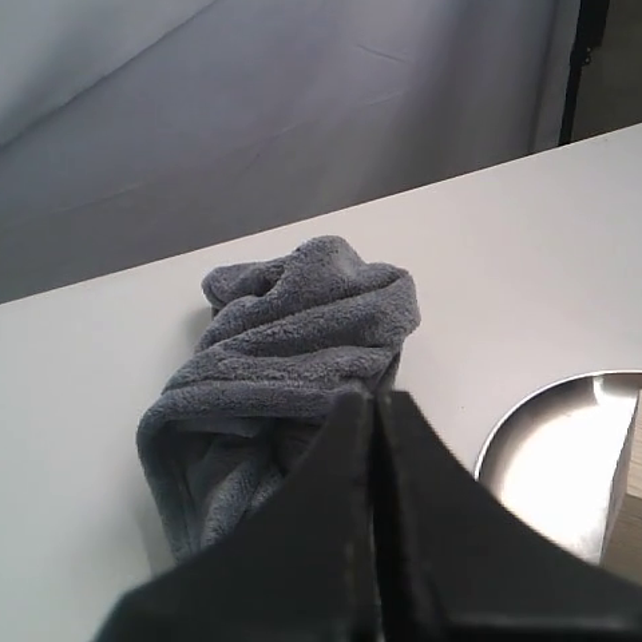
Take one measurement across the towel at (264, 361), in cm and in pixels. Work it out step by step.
Physical span ≈ 20.6 cm
Endpoints: (144, 474), (369, 264)
Span in the image = √((369 - 144)² + (474 - 264)²) = 308 px
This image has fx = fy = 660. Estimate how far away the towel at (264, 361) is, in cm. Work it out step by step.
Distance = focal length × physical span / span in the image = 660 × 20.6 / 308 = 44.1 cm
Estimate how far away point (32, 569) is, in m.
0.405
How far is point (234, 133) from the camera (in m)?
1.097
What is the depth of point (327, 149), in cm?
119.8
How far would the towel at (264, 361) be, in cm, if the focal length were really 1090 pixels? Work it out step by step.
Distance = focal length × physical span / span in the image = 1090 × 20.6 / 308 = 72.9 cm
